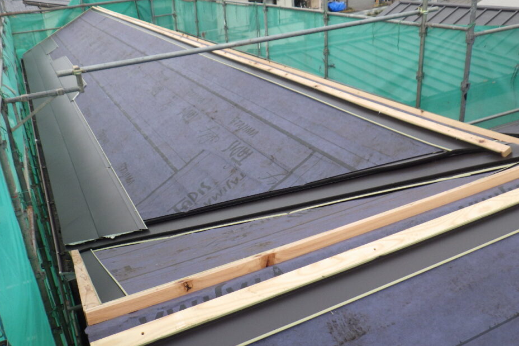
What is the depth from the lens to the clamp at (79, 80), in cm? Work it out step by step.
Edges: (75, 65), (83, 91)
Real size across the view ≈ 21.6 cm
Size in the image = sqrt((83 - 75)^2 + (91 - 65)^2) = 27 px
Focal length ≈ 460 px
Distance = focal length * real size / size in the image = 460 * 21.6 / 27 = 368.0 cm
